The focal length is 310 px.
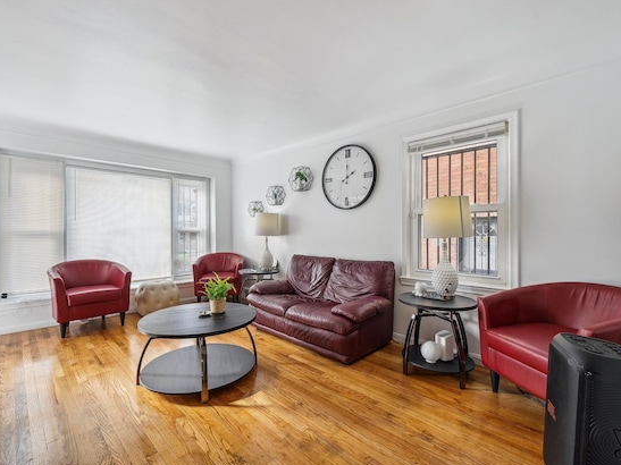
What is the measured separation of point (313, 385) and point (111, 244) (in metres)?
3.67

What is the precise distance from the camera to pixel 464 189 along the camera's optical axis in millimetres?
2991

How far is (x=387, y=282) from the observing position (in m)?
3.19

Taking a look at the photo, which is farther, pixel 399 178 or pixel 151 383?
pixel 399 178

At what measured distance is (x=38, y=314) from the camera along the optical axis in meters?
3.69

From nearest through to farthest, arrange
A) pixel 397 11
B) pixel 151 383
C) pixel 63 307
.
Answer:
pixel 397 11, pixel 151 383, pixel 63 307

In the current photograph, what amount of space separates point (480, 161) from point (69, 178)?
4.95 m

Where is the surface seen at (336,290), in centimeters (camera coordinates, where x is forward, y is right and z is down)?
(347, 29, 66)

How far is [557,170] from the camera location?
243 centimetres

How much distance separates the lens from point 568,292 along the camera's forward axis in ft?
7.50

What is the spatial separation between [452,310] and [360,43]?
2.04 meters

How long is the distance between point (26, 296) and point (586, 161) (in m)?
5.86

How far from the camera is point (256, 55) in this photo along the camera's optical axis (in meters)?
2.22

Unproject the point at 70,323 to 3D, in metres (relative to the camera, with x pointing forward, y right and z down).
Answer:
(3.91, -3.11, 1.19)

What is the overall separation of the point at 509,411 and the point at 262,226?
132 inches

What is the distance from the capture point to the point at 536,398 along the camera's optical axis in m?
2.20

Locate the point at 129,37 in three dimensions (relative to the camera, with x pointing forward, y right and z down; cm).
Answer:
(198, -119, -128)

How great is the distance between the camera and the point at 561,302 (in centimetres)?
229

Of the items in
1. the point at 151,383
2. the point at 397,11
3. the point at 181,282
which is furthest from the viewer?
the point at 181,282

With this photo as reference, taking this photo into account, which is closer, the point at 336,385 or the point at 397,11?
the point at 397,11

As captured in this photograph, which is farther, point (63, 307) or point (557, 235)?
point (63, 307)

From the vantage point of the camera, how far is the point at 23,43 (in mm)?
2035

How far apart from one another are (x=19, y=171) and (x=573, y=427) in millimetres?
5391
